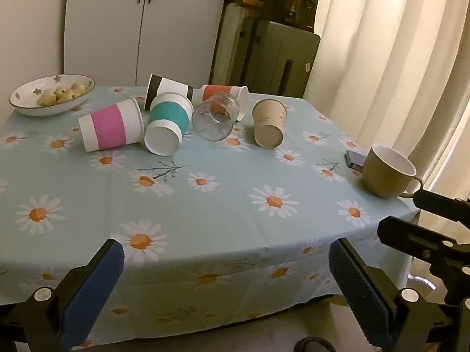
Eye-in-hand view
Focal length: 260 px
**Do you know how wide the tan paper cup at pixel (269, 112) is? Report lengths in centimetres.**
5 centimetres

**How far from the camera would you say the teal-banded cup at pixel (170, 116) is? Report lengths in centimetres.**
36 centimetres

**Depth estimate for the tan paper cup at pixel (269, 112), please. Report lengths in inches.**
18 inches

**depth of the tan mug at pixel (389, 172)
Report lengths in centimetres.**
37 centimetres

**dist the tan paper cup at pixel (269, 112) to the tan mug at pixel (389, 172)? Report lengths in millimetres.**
240 millimetres

